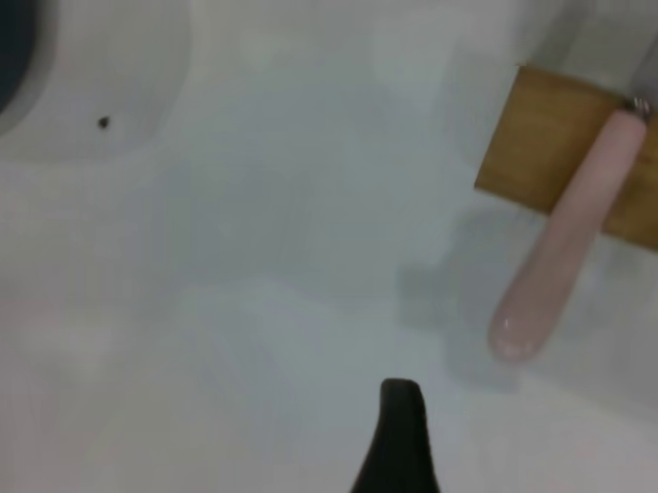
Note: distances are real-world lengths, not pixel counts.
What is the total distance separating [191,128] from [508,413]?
0.139 meters

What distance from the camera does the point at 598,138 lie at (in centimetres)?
15.2

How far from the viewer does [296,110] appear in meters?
0.198

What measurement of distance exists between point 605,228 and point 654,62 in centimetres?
4.9

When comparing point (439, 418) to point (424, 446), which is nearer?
point (424, 446)

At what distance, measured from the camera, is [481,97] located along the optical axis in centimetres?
18.2

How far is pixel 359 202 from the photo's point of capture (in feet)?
0.654

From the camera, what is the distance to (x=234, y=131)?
0.206 meters

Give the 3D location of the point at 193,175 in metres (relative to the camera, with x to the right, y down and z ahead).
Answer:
(-0.044, -0.026, 0.213)

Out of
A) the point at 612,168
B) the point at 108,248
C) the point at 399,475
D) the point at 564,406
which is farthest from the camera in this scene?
the point at 108,248

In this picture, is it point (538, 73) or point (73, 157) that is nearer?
point (538, 73)

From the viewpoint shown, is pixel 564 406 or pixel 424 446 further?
pixel 564 406

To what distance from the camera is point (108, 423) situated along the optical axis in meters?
0.246

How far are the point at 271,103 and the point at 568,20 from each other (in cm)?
8.9

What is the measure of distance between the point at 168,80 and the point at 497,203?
113 millimetres

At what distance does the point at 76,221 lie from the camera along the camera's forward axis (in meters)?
0.230

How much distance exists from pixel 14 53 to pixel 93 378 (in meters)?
0.121

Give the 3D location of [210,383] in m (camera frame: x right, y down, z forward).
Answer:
(-0.041, 0.048, 0.230)

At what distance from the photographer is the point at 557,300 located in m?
0.154

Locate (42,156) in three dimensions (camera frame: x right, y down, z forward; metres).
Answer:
(-0.101, -0.034, 0.227)

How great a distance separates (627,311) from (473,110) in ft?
0.243

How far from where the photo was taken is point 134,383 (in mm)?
239

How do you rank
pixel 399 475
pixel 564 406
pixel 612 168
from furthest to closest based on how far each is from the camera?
1. pixel 564 406
2. pixel 612 168
3. pixel 399 475
